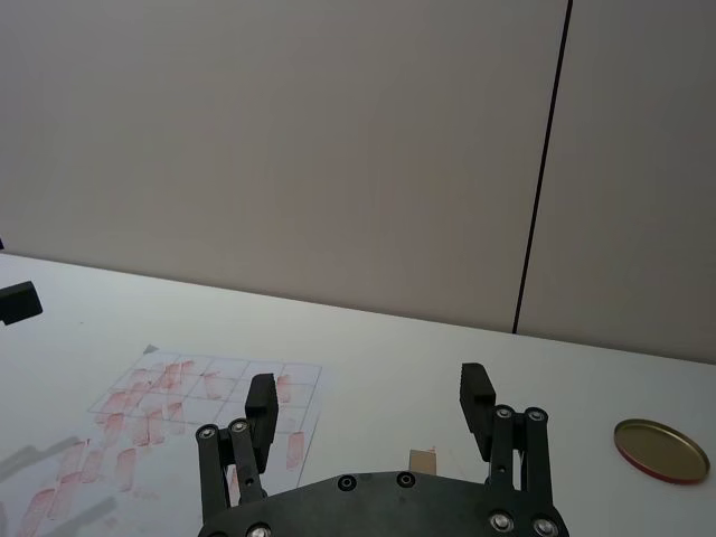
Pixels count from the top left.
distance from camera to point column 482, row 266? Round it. It's roughly 0.51 metres from the lens.
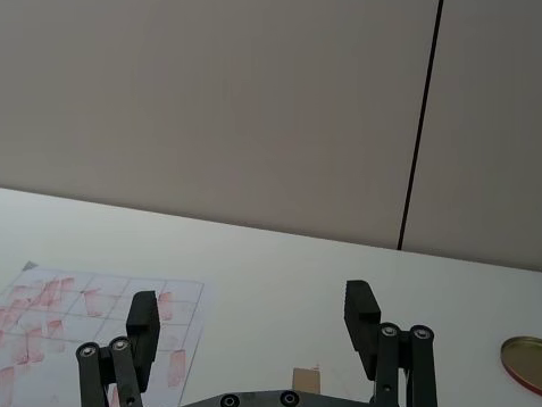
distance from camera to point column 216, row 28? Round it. It's roughly 0.48 metres from the lens.
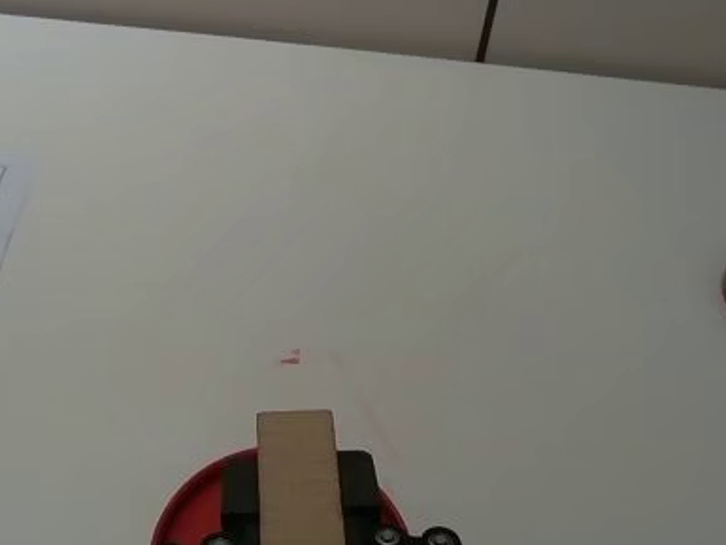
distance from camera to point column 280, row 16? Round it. It's roughly 0.38 metres from the lens.
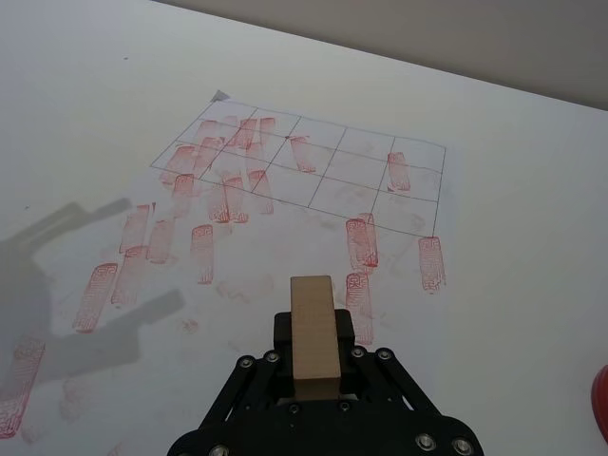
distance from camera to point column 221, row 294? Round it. It's roughly 0.21 metres from the lens.
